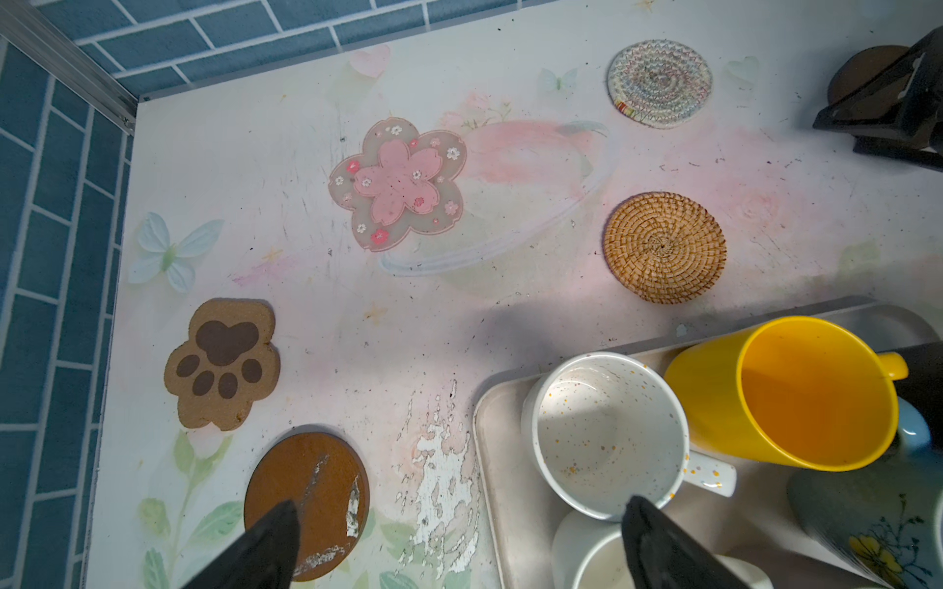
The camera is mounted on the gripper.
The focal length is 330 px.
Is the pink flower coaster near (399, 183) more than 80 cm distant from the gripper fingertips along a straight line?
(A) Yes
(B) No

B

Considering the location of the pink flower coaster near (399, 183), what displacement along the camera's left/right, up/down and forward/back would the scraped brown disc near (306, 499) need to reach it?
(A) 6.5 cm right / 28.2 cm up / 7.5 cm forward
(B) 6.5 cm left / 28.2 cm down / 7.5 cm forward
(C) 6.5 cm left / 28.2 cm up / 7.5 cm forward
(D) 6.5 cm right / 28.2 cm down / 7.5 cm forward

A

